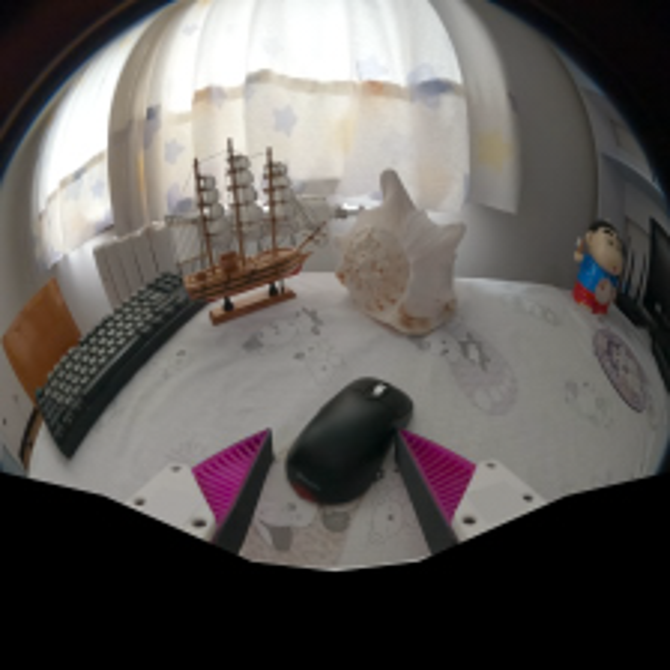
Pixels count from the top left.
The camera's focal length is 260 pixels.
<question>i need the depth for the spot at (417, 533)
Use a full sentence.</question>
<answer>The range from the camera to the spot at (417, 533) is 13.6 cm.</answer>
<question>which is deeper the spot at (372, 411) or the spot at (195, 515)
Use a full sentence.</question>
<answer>Of the spot at (372, 411) and the spot at (195, 515), the one with the larger depth is the spot at (372, 411).</answer>
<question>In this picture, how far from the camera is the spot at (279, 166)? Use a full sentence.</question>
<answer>The camera's distance to the spot at (279, 166) comes out to 27.2 cm.</answer>
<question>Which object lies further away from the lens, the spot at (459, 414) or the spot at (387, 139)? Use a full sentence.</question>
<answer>Of the spot at (459, 414) and the spot at (387, 139), the one sitting further away is the spot at (387, 139).</answer>
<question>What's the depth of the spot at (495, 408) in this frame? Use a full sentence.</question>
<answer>The spot at (495, 408) has a depth from the camera of 22.1 cm.</answer>
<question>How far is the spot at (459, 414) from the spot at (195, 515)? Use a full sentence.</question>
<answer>The spot at (195, 515) lies at a distance from the spot at (459, 414) of about 22.9 cm.</answer>
